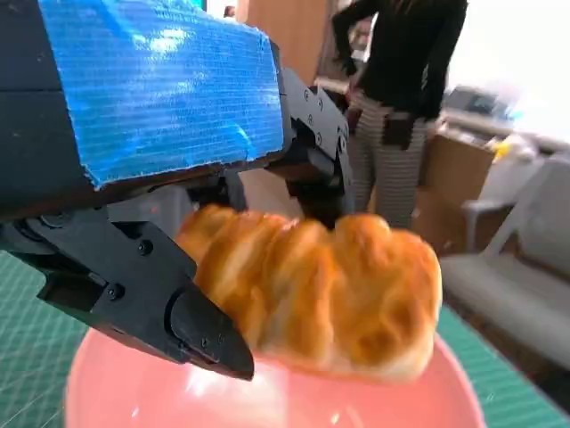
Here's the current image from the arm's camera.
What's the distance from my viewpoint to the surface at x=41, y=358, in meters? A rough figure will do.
0.26 m
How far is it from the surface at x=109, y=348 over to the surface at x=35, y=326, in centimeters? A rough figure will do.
16 cm
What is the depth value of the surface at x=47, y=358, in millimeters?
261 mm
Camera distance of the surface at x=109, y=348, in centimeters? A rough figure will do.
17 cm
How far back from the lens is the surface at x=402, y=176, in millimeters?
1312 mm
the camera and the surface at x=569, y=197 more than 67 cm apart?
Yep
